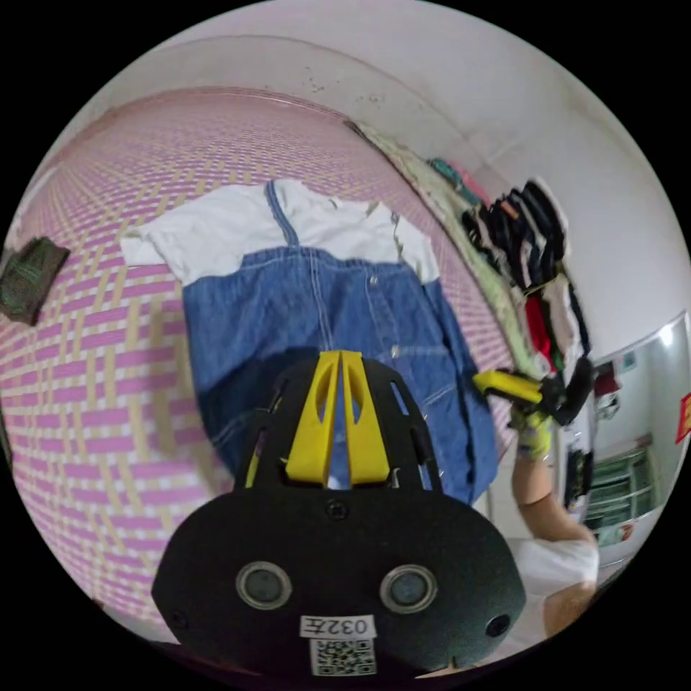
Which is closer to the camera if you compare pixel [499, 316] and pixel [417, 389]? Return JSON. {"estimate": "pixel [417, 389]"}
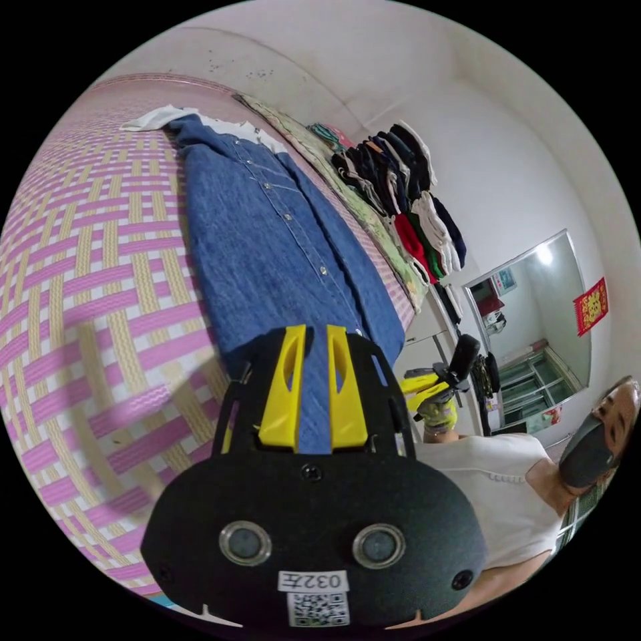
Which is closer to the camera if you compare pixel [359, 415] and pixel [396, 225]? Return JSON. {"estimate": "pixel [359, 415]"}
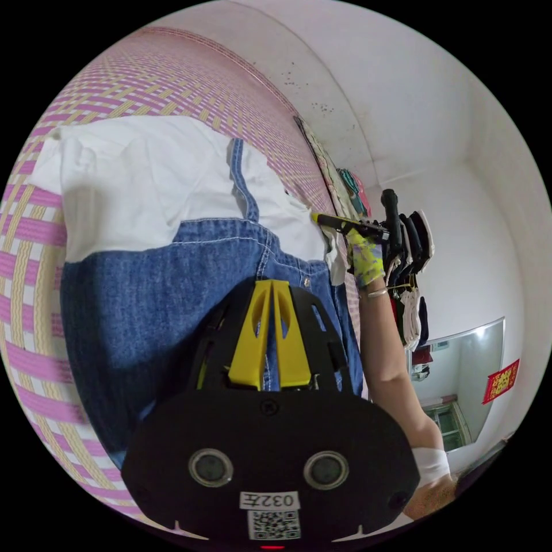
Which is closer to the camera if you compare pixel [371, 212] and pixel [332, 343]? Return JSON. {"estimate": "pixel [332, 343]"}
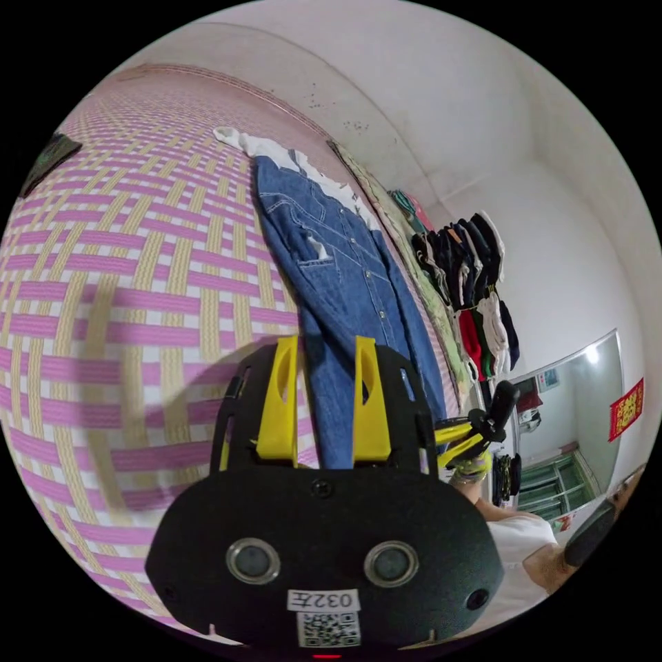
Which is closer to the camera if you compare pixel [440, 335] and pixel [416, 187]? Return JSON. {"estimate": "pixel [440, 335]"}
